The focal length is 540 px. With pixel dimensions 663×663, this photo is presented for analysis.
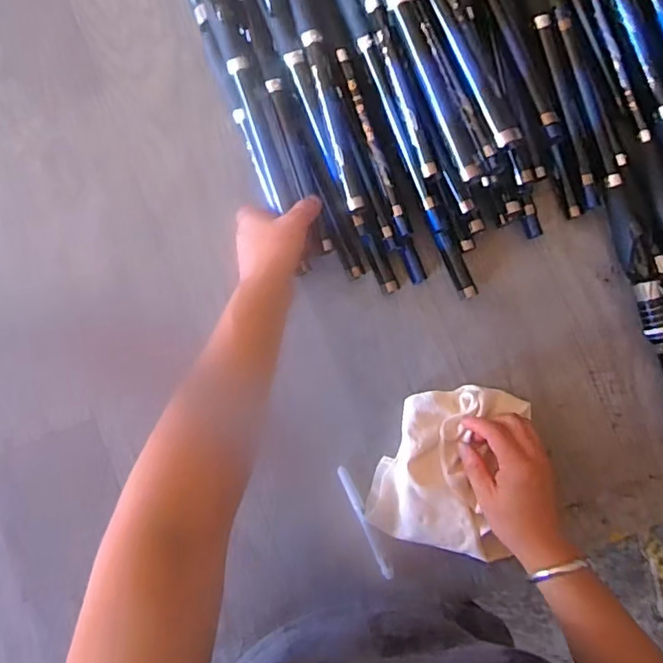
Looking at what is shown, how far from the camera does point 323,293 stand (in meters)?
0.562

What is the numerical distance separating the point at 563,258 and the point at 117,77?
1.695 feet

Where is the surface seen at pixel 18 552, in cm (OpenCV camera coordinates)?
(-31.3, 22.1, 54.4)

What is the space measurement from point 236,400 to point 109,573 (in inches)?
5.39

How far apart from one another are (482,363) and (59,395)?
440 millimetres

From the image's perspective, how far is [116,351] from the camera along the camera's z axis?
0.565 meters

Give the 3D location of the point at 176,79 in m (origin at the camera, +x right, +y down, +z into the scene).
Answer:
(-0.167, -0.271, 0.584)

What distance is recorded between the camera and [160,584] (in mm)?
312

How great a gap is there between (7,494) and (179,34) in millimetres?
514

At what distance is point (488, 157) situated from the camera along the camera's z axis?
1.529 feet

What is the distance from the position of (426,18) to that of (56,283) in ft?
1.467

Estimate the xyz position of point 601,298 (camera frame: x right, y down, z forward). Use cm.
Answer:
(28.7, -3.5, 57.7)

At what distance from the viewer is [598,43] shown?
22.66 inches

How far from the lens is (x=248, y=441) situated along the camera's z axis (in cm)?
40.2

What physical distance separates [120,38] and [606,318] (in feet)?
1.968

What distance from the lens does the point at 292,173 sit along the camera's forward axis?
0.531 meters

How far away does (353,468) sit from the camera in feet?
1.817

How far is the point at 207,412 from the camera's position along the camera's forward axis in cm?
38.1
